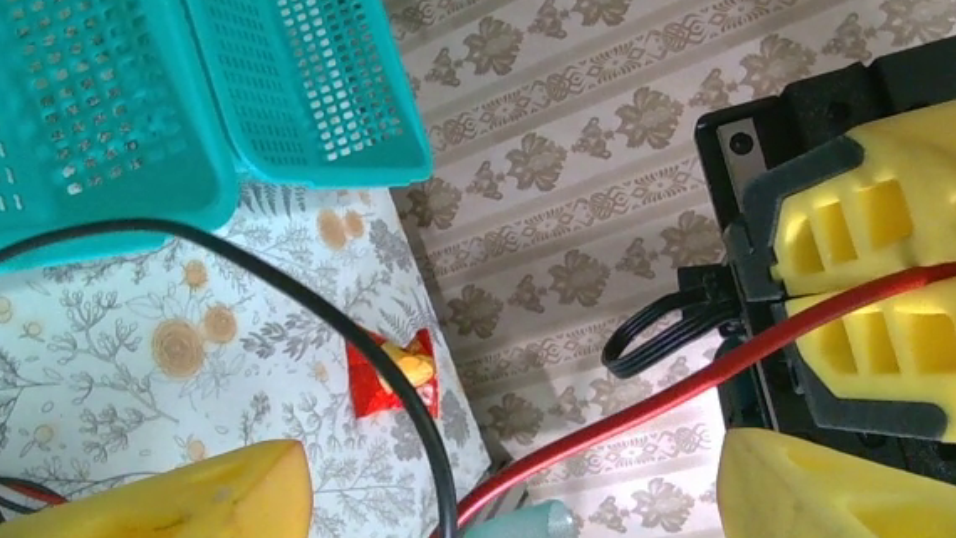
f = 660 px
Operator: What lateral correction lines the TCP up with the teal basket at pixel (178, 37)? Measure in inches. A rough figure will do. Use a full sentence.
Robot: The left/right gap between the gripper fingers and the teal basket at pixel (178, 37) measures 7in left.
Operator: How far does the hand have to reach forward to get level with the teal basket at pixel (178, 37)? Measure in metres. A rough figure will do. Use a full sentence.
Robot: The along-axis distance from the fingertips to the teal basket at pixel (178, 37) works out to 0.30m.
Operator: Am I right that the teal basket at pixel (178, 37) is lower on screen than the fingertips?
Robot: No.
